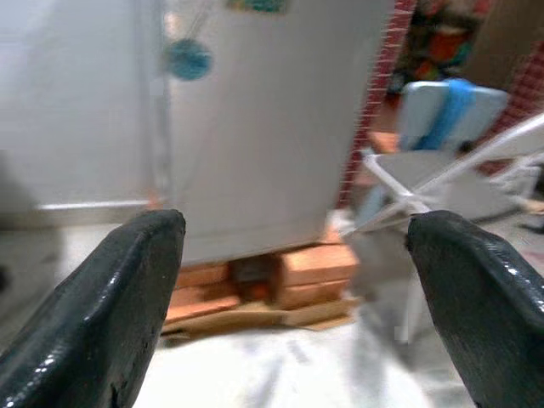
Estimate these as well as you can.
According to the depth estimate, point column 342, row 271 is 95 cm from the camera.
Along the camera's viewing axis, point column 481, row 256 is 7 cm out.
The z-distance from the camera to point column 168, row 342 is 88 cm.
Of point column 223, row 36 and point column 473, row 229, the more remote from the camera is point column 223, row 36.
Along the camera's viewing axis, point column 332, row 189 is 89 cm out.
